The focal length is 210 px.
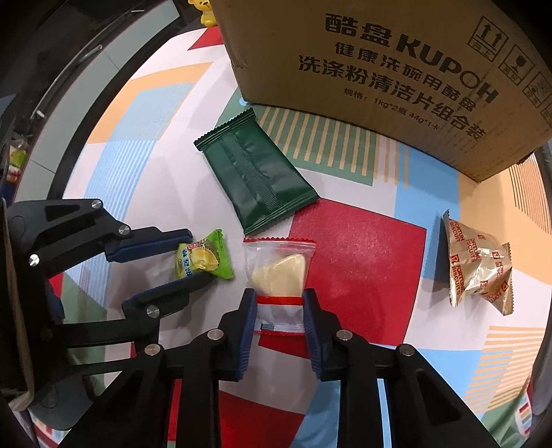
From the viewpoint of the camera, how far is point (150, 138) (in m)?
0.169

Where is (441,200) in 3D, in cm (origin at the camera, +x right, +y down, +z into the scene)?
(12.9, -2.9, 13.1)

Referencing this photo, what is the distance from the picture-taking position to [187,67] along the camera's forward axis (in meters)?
0.190

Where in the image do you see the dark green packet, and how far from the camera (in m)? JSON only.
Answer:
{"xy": [255, 172], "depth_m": 0.138}

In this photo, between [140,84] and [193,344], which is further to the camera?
[140,84]

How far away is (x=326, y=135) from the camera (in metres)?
0.149

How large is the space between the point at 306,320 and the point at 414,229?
3.88 inches

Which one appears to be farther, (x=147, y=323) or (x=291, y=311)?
(x=291, y=311)

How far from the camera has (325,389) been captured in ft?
0.380

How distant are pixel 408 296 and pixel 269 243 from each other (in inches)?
4.02

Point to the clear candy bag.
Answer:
[278,272]

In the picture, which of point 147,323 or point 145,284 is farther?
point 145,284

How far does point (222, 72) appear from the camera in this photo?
0.178 meters

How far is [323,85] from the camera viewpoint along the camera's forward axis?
0.115m

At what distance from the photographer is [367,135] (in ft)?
0.478

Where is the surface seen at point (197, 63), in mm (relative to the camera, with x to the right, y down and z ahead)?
(-105, -222, 189)

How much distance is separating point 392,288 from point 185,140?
20.3cm

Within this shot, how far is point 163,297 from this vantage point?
9.9 centimetres

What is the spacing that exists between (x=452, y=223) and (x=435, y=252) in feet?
0.085
